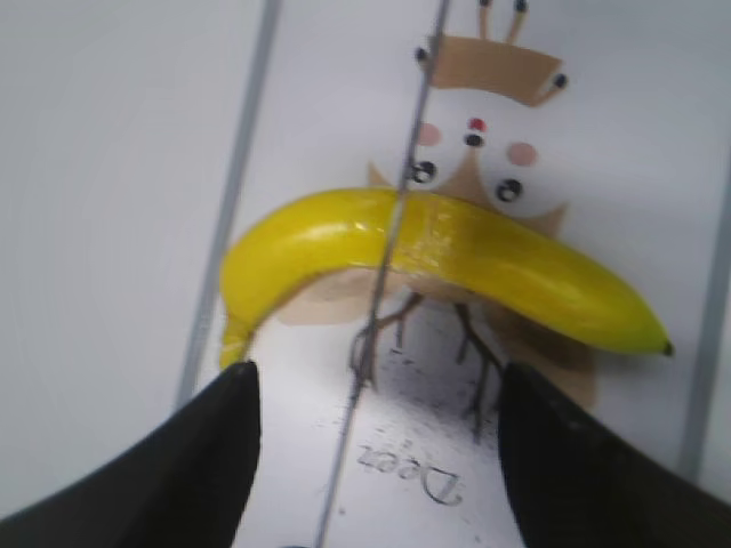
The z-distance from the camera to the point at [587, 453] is 8.3 centimeters.
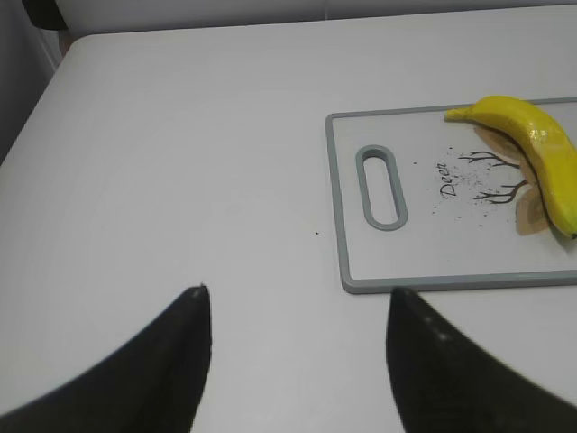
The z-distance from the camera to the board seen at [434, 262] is 38.4 centimeters.
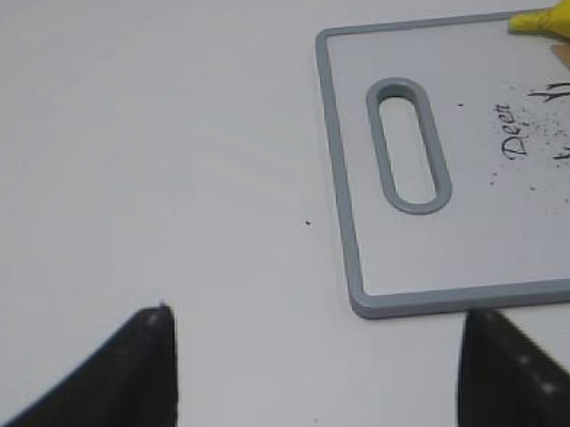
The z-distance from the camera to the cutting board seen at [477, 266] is 38.5 centimeters.
